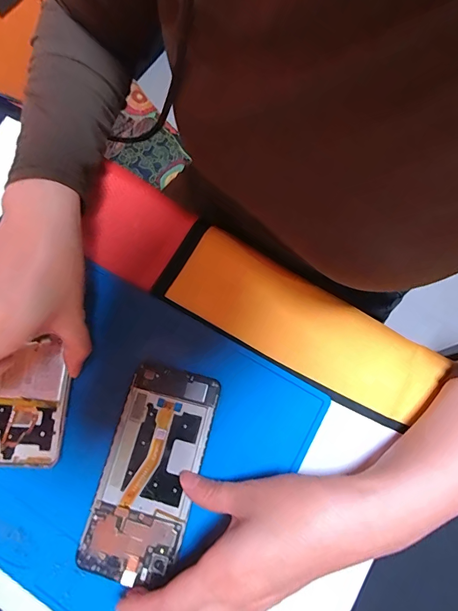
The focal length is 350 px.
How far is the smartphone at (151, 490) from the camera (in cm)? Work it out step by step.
Edge pixels: (185, 371), (117, 582)
True span parallel to the image plane ~ 16.9 cm
Apparent span = sqrt((185 - 117)**2 + (582 - 371)**2) = 222 px
Distance from the camera = focal length * true span / apparent span = 350 * 16.9 / 222 = 26.6 cm
